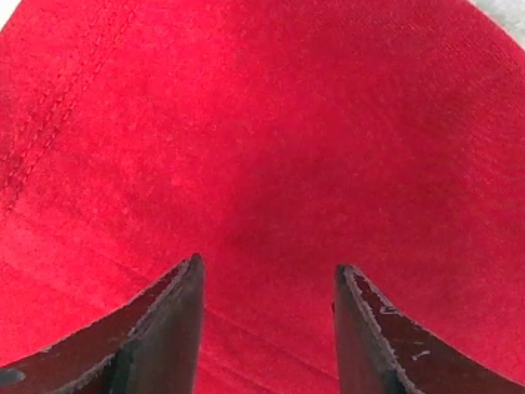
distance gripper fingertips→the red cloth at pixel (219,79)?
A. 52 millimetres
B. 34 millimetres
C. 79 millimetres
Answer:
A.
